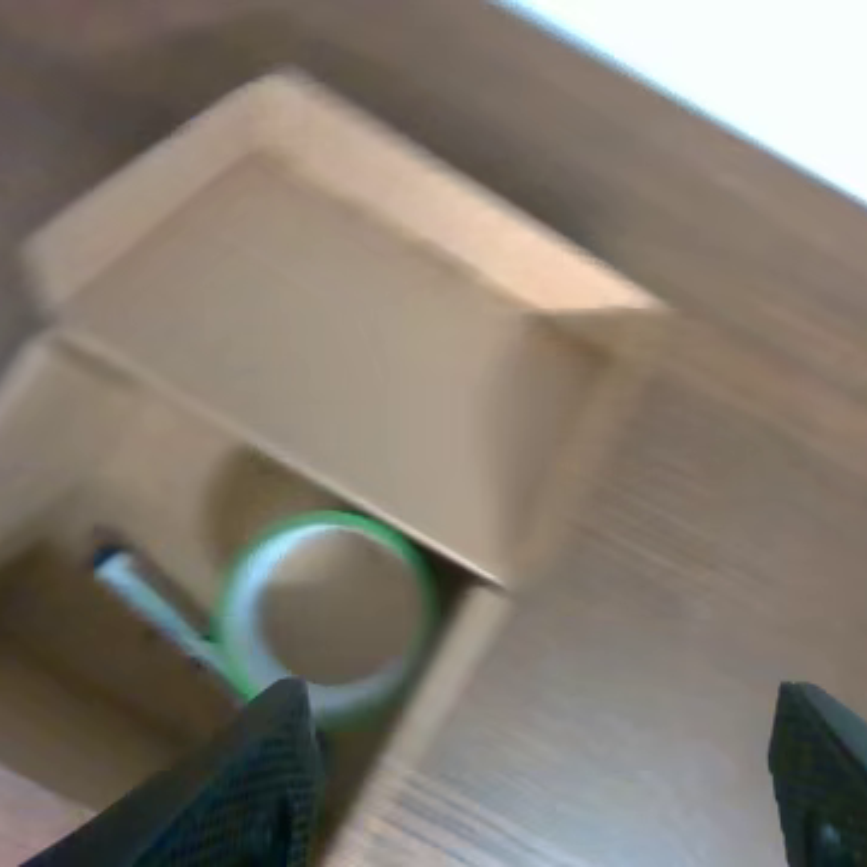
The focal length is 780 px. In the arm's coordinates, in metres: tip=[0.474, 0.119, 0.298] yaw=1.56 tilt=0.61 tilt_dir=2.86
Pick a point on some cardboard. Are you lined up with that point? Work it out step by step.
Cardboard: pixel (333, 340)
Where the gripper would land if it went straight down: (444, 594)
Gap right in the picture ≈ -0.051 m
Gap up in the picture ≈ 0.107 m
Picture right, in the arm's axes = (cos(yaw), sin(yaw)) = (cos(1.56), sin(1.56)) = (0.011, 1.000)
Picture up, in the arm's axes = (-sin(yaw), cos(yaw)) = (-1.000, 0.011)
Move = gap right × picture right + gap up × picture up = -0.051 × (0.011, 1.000) + 0.107 × (-1.000, 0.011) = (-0.108, -0.050) m
Target = tip + move = (0.474, 0.119) + (-0.108, -0.050) = (0.366, 0.069) m
Length of the move = √((-0.108)² + (-0.050)²) = 0.119 m
Lined up (within 0.02 m)? 0.119 ≥ 0.02, so no
